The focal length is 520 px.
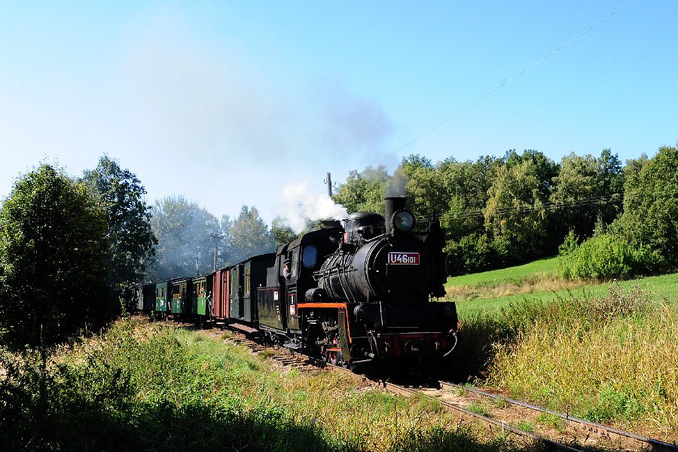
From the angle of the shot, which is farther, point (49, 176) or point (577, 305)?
point (49, 176)

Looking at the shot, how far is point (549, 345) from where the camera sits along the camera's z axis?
29.0 feet

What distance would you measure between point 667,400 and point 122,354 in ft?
28.2

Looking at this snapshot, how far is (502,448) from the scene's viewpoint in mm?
5465

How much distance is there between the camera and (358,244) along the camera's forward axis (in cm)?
1091

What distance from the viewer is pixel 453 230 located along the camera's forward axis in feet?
183

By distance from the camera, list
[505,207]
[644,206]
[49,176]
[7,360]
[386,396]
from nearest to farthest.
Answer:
1. [7,360]
2. [386,396]
3. [49,176]
4. [644,206]
5. [505,207]

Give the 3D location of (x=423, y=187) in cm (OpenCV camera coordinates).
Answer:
(904, -414, 5538)

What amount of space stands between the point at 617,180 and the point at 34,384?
61.9 meters

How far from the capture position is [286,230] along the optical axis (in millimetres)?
46062

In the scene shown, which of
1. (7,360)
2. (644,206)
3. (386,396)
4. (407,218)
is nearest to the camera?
(7,360)

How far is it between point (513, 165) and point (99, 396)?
64.9 metres

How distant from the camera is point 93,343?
12.9 m

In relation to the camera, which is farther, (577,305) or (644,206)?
(644,206)

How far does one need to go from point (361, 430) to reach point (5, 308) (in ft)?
44.3

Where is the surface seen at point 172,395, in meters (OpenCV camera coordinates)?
(-2.17, 2.22, 6.79)

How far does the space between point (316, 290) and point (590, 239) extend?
3092 centimetres

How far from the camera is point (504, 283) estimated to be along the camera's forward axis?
33469 mm

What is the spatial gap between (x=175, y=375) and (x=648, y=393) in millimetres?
6758

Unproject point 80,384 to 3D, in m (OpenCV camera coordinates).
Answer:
(-3.45, 2.12, 6.94)

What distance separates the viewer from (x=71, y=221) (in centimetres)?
1641

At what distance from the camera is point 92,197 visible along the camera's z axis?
74.1ft

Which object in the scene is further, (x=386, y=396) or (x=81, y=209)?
(x=81, y=209)
